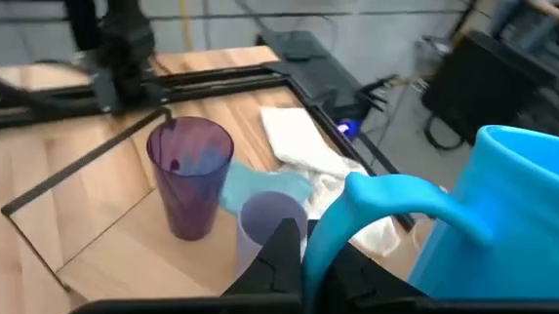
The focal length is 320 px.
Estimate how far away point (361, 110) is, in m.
1.183
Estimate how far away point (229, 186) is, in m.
0.549
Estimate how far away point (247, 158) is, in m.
0.615
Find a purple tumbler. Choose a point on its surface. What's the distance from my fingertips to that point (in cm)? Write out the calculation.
Where the fingertips would meet: at (310, 232), depth ≈ 10.9 cm
Purple tumbler: at (189, 141), depth ≈ 38.2 cm
Forward = object depth − fingertip depth = 38.2 − 10.9 = 27.3 cm
Right of the fingertips ≈ -11.8 cm
Down from the fingertips ≈ -6.2 cm
Distance = √(forward² + right² + down²) = √(27.3² + (-11.8)² + (-6.2)²) = 30.4 cm
